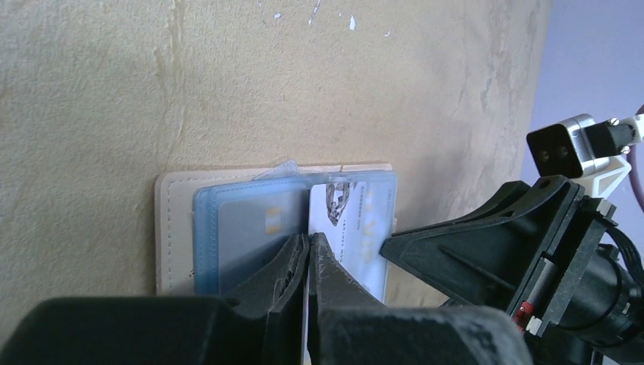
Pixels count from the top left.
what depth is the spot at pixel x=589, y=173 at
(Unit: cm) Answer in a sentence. Seen from the camera, the spot at pixel x=589, y=173 lies at a depth of 22.2 centimetres.
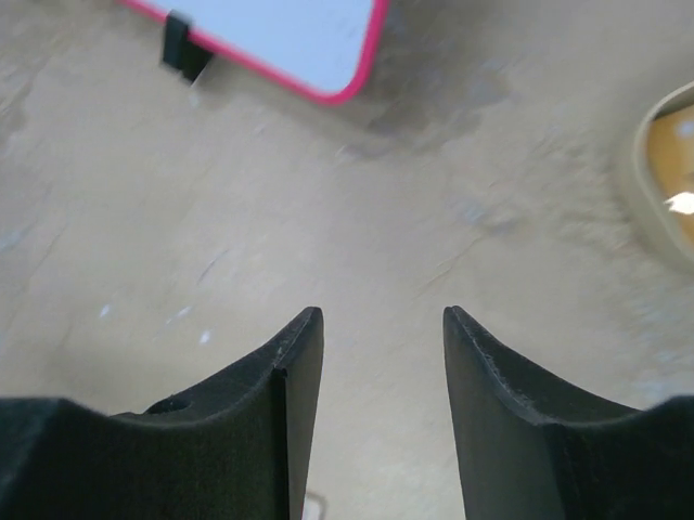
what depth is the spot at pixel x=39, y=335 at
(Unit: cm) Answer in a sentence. Seen from the camera, the spot at pixel x=39, y=335 lies at a depth of 32.5 centimetres.
